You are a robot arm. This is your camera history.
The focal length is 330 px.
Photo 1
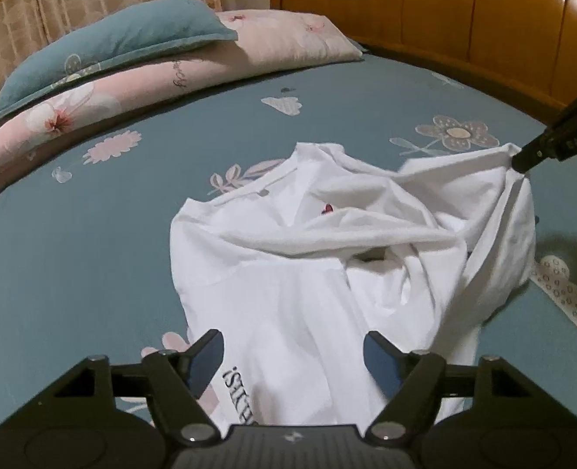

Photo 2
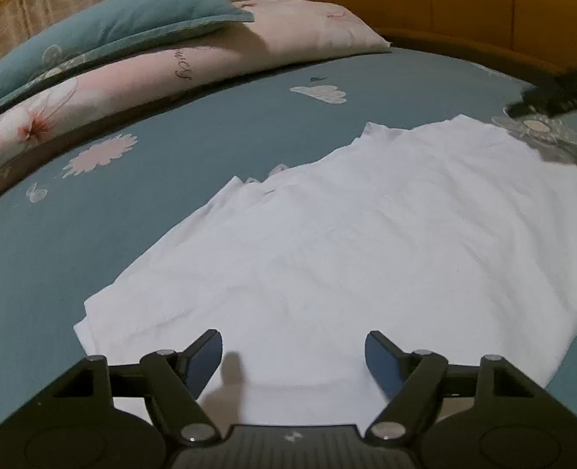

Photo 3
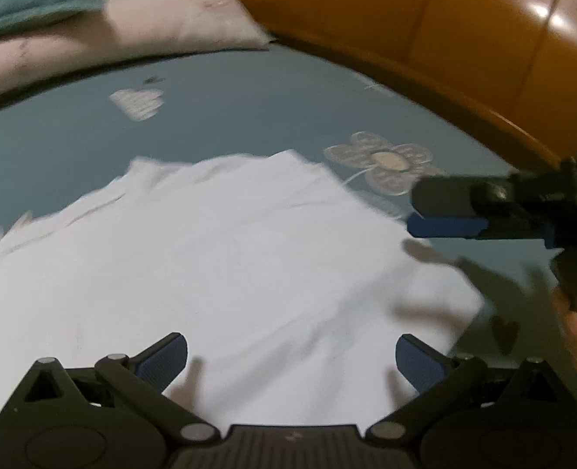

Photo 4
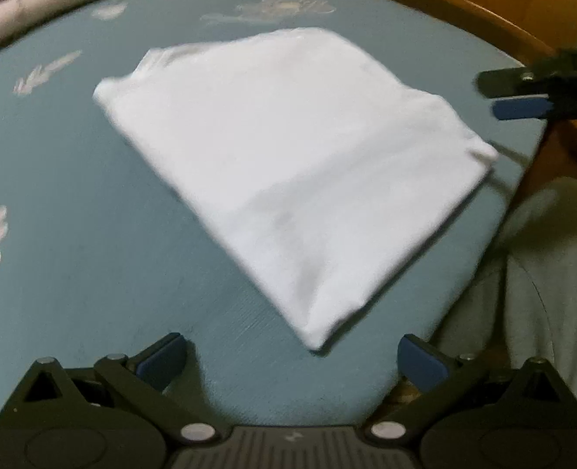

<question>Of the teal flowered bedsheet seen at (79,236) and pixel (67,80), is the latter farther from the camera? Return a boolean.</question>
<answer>true</answer>
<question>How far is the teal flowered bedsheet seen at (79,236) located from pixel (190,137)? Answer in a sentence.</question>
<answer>Measured in 3D, the distance from the teal flowered bedsheet seen at (79,236) to pixel (190,137) is 10.2 centimeters.</answer>
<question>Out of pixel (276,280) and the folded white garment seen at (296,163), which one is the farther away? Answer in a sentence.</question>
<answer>As for pixel (276,280) and the folded white garment seen at (296,163), the farther away is the folded white garment seen at (296,163).</answer>
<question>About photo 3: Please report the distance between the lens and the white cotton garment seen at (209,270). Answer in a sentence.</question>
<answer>The white cotton garment seen at (209,270) lies at roughly 21.4 centimeters from the camera.</answer>
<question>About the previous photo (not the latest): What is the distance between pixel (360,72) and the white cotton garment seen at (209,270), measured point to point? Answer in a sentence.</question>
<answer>Taking depth into account, pixel (360,72) and the white cotton garment seen at (209,270) are 68.7 centimeters apart.</answer>
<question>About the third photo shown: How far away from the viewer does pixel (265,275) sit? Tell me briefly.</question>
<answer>Pixel (265,275) has a depth from the camera of 21.5 centimeters.</answer>
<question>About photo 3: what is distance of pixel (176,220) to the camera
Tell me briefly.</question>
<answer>The distance between the lens and pixel (176,220) is 24.8 centimeters.</answer>
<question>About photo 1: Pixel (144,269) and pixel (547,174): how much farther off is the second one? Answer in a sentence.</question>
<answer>Pixel (547,174) is farther from the camera than pixel (144,269) by 7.1 centimeters.</answer>
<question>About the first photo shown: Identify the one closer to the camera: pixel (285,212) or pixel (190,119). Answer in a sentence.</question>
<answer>The nearer to the camera, of pixel (285,212) and pixel (190,119), is pixel (285,212).</answer>
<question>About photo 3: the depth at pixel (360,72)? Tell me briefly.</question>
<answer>Pixel (360,72) sits 70.8 centimeters from the camera.</answer>
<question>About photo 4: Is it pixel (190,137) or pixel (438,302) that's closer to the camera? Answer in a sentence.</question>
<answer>When pixel (190,137) and pixel (438,302) are compared by distance to the camera, the closer is pixel (438,302).</answer>
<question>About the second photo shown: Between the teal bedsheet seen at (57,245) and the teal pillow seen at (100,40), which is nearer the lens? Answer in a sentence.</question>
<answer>The teal pillow seen at (100,40) and the teal bedsheet seen at (57,245) differ in depth, and the closer of them is the teal bedsheet.</answer>
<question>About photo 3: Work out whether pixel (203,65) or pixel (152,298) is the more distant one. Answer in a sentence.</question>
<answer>Comparing pixel (203,65) with pixel (152,298), the object at greater depth is pixel (203,65).</answer>
